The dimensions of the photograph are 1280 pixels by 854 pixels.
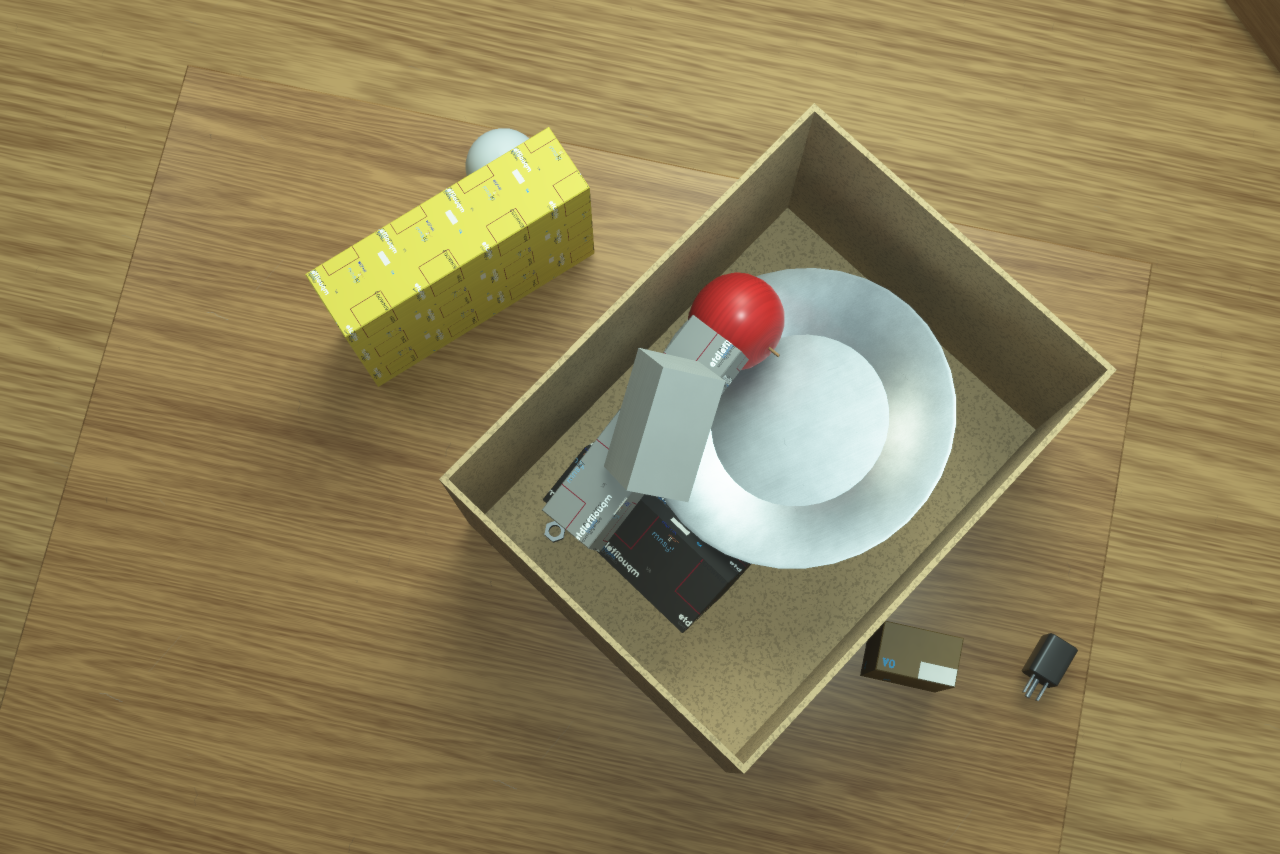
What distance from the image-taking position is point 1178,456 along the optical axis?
225.6 cm

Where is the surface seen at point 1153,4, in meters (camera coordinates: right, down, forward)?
(0.757, -0.623, 2.395)

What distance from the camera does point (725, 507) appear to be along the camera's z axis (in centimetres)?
128.4

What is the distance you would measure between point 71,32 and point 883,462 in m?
1.626

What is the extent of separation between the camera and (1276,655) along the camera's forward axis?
2.201 metres

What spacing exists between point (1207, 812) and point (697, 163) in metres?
1.131

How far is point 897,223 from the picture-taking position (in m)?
1.275

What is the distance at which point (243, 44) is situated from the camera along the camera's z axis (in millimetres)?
2375

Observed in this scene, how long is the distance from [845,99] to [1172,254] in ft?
1.696

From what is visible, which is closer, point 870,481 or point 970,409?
point 870,481

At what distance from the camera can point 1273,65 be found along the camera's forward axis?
7.795 feet

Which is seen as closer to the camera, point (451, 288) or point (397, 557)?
point (451, 288)

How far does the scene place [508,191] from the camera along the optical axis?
1.268 meters

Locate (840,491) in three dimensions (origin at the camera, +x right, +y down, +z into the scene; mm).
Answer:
(157, 51, 1271)

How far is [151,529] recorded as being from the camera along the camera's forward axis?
4.533 feet

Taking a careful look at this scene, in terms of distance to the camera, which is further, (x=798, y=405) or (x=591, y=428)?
(x=591, y=428)

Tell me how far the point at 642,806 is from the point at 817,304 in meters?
0.436
